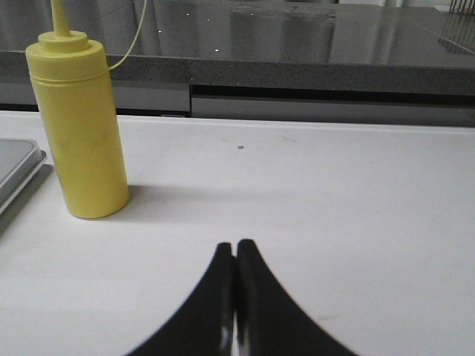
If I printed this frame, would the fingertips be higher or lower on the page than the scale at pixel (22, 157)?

Lower.

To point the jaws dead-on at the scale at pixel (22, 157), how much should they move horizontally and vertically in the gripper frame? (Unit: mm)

234 millimeters left, 57 millimeters down.

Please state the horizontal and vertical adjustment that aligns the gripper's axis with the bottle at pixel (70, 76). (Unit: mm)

134 millimeters left, 38 millimeters up.

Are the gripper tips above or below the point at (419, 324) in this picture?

Above.

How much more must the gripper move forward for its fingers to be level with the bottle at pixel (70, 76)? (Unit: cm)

19.7 centimeters.

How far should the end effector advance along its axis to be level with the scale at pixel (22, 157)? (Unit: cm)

27.7 centimeters.

